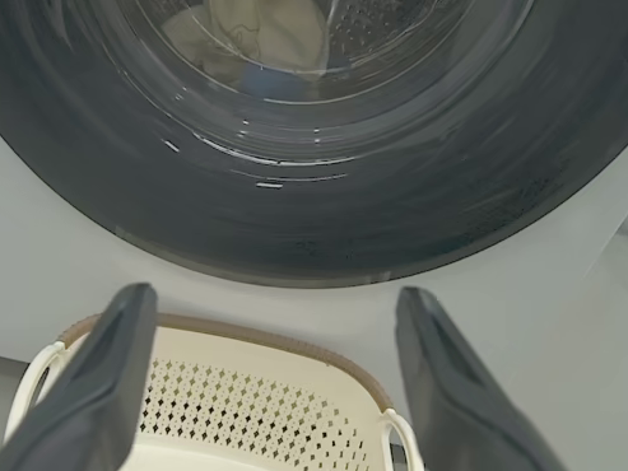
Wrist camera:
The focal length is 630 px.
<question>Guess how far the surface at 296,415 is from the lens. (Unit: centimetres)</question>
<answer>The depth is 58.6 centimetres.</answer>
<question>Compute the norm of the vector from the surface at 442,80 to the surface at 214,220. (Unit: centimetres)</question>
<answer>Close to 19.3 centimetres.</answer>
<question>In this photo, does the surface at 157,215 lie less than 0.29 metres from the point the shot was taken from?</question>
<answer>no</answer>
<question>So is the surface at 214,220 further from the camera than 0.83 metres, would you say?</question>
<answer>no</answer>
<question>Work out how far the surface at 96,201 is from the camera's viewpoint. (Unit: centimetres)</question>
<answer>The depth is 44.1 centimetres.</answer>
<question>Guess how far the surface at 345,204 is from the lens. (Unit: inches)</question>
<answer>Around 17.8 inches.</answer>
